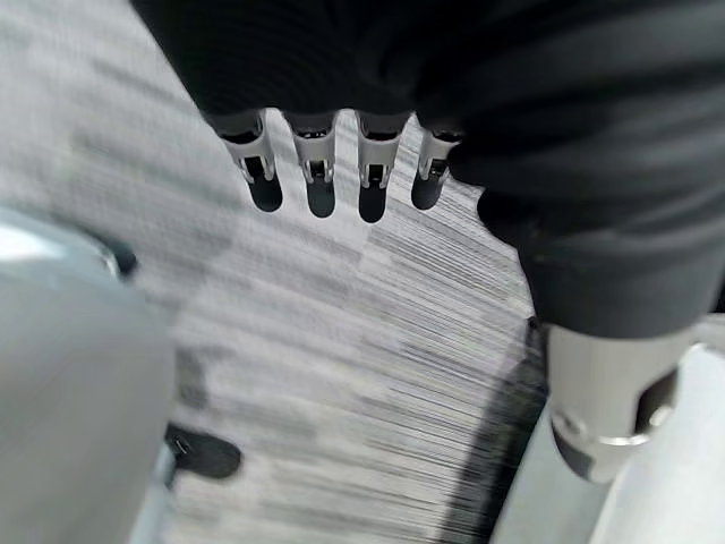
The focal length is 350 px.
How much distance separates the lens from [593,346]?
0.077 meters

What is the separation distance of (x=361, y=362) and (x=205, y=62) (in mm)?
658

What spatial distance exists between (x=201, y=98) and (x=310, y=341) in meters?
0.602

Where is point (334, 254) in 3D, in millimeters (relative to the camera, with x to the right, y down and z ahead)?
(-64, -69, 670)

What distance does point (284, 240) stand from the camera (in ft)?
2.092

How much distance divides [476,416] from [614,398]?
2.558 feet

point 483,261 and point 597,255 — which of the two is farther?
point 483,261

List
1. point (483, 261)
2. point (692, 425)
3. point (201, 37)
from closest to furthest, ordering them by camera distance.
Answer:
point (201, 37), point (692, 425), point (483, 261)

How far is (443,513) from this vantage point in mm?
791

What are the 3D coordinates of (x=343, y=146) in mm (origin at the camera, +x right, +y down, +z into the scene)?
(-45, -269, 658)

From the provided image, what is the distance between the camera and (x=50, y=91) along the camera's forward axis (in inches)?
20.47

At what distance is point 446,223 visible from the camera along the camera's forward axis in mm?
744

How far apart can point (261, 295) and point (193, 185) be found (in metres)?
0.211

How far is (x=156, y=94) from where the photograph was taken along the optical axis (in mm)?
561

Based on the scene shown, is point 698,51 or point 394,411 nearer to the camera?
point 698,51

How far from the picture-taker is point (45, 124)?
1.705 feet

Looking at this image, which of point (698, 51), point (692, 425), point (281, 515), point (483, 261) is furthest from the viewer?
point (483, 261)

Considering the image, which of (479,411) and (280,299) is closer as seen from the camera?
(280,299)

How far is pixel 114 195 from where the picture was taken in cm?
55.1

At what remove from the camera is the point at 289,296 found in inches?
25.47

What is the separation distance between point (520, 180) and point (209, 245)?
61.5 centimetres

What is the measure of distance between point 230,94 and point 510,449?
944 millimetres

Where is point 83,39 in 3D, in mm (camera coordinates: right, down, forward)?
(-432, -382, 529)
